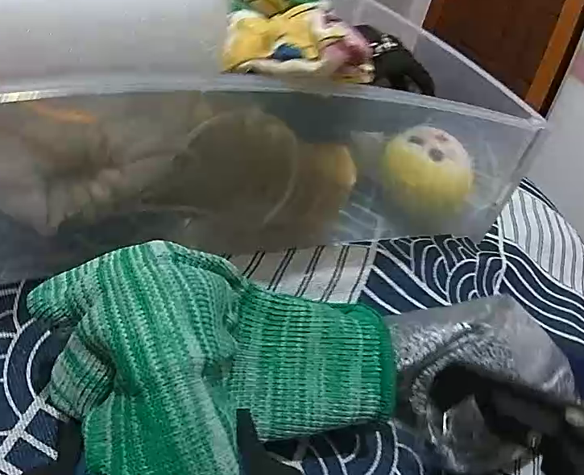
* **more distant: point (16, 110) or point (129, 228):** point (129, 228)
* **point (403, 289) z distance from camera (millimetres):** 206
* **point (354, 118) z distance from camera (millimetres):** 160
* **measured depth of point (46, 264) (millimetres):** 146
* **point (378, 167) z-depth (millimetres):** 185
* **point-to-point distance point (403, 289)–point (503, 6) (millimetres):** 2095
